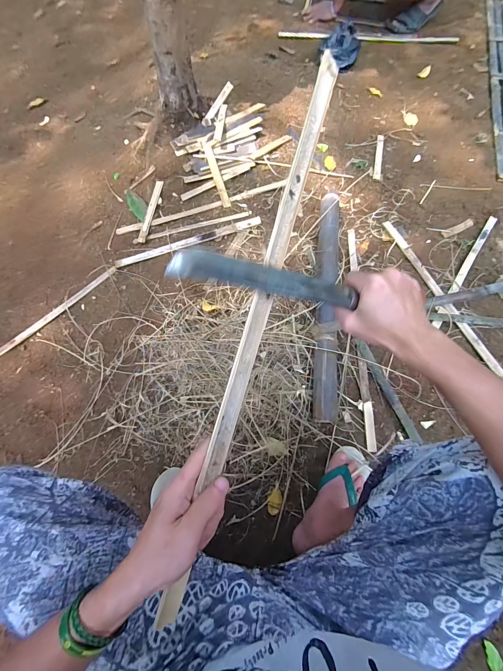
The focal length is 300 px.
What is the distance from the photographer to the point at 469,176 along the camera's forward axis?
1150 mm

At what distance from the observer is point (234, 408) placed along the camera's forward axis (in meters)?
0.340

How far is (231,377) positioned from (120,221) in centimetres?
93.8

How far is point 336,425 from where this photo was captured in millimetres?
799

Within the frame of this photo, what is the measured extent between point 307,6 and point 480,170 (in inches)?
58.03

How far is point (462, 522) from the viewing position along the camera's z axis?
1.106 ft

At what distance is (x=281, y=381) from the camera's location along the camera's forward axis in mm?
807

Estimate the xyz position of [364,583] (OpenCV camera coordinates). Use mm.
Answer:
(149, 326, 395)

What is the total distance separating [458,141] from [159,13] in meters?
1.197

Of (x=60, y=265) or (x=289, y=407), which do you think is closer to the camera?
(x=289, y=407)

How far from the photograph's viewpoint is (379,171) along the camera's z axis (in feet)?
3.837

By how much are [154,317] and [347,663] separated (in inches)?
32.25

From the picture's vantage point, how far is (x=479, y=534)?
1.066 feet

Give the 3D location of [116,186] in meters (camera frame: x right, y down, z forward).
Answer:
(-0.496, -0.546, 1.103)

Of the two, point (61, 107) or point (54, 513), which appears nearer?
point (54, 513)

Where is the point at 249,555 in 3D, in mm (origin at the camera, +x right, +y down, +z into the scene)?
(-5, 504, 688)

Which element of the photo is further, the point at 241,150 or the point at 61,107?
the point at 61,107

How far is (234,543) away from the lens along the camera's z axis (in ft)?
2.269

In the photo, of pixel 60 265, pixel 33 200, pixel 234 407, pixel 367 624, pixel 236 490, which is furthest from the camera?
pixel 33 200

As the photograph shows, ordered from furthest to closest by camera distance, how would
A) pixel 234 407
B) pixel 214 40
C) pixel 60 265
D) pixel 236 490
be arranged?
pixel 214 40 → pixel 60 265 → pixel 236 490 → pixel 234 407

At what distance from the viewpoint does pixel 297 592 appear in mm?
441

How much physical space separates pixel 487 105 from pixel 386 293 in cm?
165.9

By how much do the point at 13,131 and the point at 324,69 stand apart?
4.887ft
